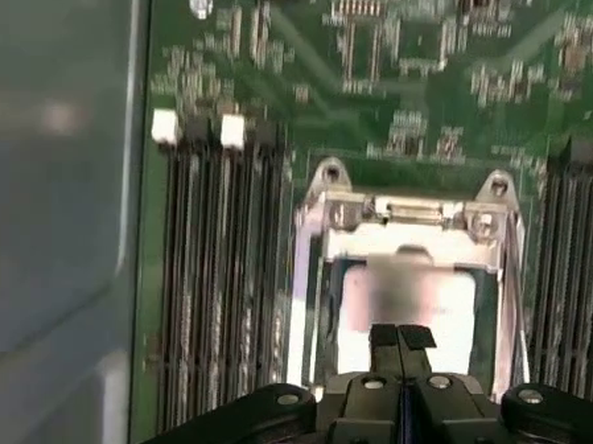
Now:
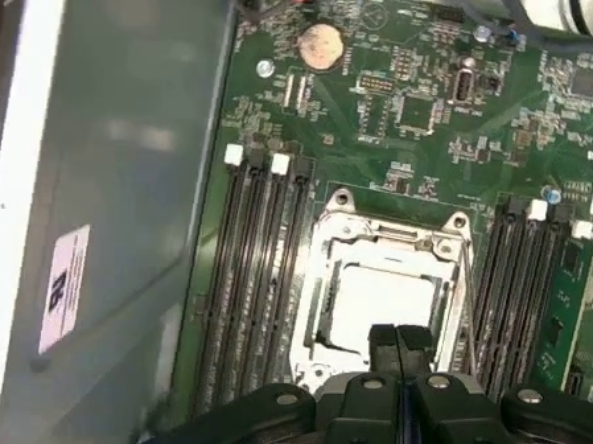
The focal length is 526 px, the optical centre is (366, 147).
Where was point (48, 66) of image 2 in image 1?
out of view
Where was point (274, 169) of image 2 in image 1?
[225, 141]
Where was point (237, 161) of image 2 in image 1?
[170, 135]
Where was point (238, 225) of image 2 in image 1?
[190, 229]
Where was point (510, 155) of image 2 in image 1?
[558, 84]
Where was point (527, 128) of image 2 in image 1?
[577, 44]
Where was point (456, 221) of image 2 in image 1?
[494, 185]
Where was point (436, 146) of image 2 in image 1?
[453, 84]
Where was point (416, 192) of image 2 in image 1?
[434, 151]
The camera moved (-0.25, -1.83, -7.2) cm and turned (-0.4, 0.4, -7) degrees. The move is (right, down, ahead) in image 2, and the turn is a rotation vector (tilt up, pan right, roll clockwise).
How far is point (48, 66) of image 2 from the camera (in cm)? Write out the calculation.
In image 1: out of view, so can't triangulate
Estimated depth ≈ 9.4 cm
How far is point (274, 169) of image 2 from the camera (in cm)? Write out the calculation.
In image 1: (225, 141)
Lens distortion: small
Without the rotation = (225, 141) rotated by (0.4, -0.4, 7) degrees = (223, 120)
Disparity in x = 223 − 274 = -51 px
Pixels from centre = 223 − 366 = -143 px
Depth = (focal length × move right − pixels from centre × move ahead) ÷ disparity = (526 × (-0.25) − (-143) × (-7.2)) ÷ (-51) = (-131.5 − 1029.6) ÷ (-51) = -1161.1 ÷ (-51) = 22.8 cm
